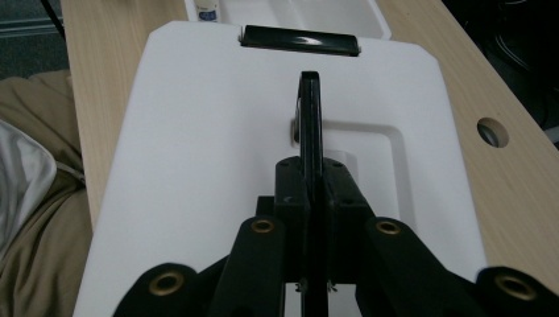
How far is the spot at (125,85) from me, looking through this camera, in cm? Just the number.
35.2

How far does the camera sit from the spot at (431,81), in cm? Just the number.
16.5

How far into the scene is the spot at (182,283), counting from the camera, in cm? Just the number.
5.5

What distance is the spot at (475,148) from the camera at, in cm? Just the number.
39.3

